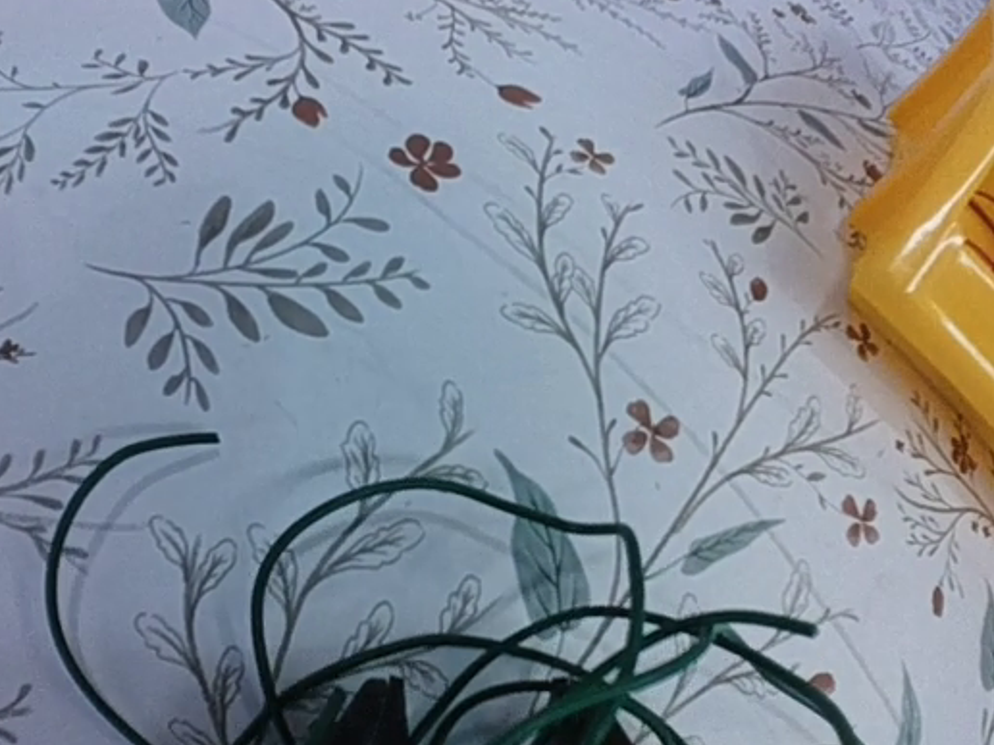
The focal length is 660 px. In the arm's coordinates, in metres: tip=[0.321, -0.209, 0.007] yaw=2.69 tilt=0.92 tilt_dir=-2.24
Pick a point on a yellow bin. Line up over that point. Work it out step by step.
Yellow bin: pixel (975, 268)
Going straight down, the gripper lands at: (464, 703)
Offset right in the picture ≈ 0.114 m
Offset up in the picture ≈ 0.083 m
Picture right, in the arm's axes = (cos(yaw), sin(yaw)) = (cos(2.69), sin(2.69)) = (-0.900, 0.436)
Picture up, in the arm's axes = (-sin(yaw), cos(yaw)) = (-0.436, -0.900)
Move = offset right × picture right + offset up × picture up = 0.114 × (-0.900, 0.436) + 0.083 × (-0.436, -0.900) = (-0.139, -0.025) m
Target = tip + move = (0.321, -0.209) + (-0.139, -0.025) = (0.182, -0.234) m
Length of the move = √((-0.139)² + (-0.025)²) = 0.141 m
Lined up before the move (within 0.02 m)? 0.141 ≥ 0.02, so no
